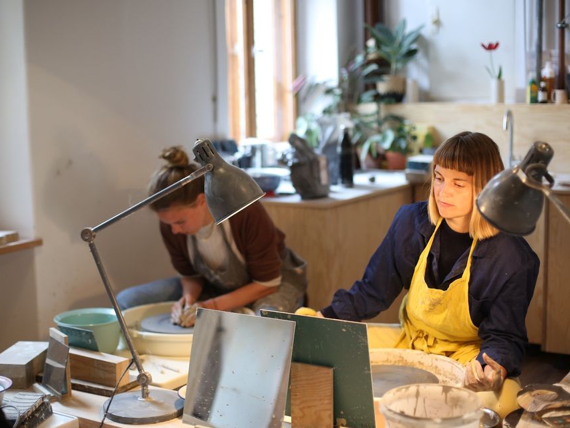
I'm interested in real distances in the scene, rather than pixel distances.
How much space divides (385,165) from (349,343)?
3302 mm

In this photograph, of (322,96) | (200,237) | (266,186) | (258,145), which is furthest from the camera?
(322,96)

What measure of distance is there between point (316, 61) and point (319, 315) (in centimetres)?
334

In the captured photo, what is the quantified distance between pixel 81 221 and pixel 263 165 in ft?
4.87

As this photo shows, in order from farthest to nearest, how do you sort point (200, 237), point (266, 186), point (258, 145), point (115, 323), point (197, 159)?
point (258, 145), point (266, 186), point (200, 237), point (115, 323), point (197, 159)

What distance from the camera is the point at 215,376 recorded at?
1.64 meters

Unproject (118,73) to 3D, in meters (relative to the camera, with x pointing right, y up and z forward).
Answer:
(-0.73, 0.62, 3.18)

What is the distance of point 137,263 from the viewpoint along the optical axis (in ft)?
11.1

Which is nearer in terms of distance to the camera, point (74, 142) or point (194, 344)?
point (194, 344)

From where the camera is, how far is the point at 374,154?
4.67 metres

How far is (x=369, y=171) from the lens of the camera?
4.71m

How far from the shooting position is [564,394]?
1.64 m

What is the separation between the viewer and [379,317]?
354 centimetres

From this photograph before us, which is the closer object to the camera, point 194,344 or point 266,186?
point 194,344

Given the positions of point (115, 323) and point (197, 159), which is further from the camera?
point (115, 323)

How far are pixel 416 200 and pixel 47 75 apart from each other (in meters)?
2.15

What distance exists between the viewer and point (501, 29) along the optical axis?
4.65m

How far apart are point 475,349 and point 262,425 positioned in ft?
2.48

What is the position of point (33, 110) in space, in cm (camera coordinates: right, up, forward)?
(-97, 40, 280)

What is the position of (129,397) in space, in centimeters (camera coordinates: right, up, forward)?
(-40, -47, 185)

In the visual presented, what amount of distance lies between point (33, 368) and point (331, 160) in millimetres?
2304

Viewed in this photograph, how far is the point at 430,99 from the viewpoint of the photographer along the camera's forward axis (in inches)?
197

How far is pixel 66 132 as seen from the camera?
9.68 feet
